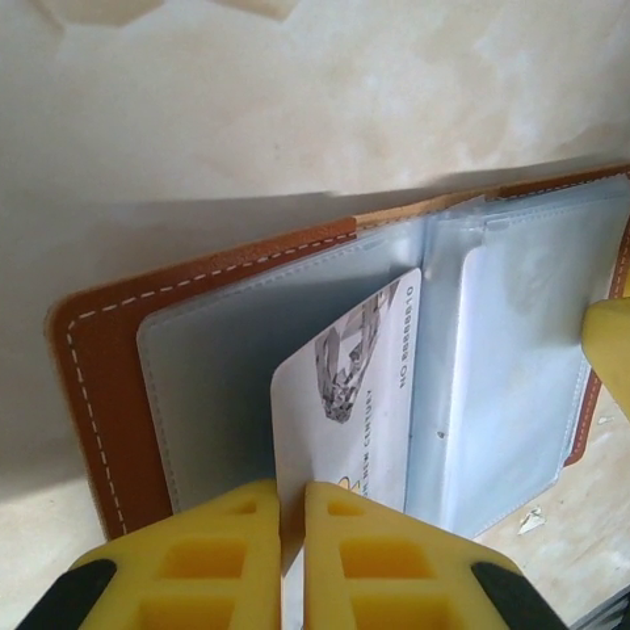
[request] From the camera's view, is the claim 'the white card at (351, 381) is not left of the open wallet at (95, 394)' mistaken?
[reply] no
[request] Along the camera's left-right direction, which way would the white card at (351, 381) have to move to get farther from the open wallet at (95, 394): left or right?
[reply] right
